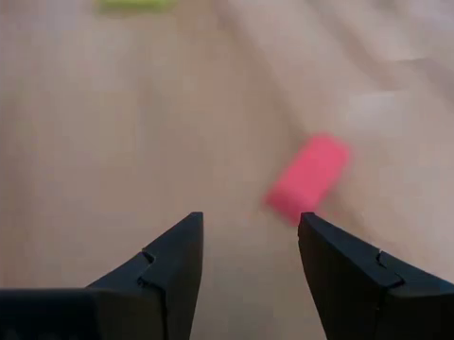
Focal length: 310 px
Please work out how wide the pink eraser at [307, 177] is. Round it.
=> 2 cm.
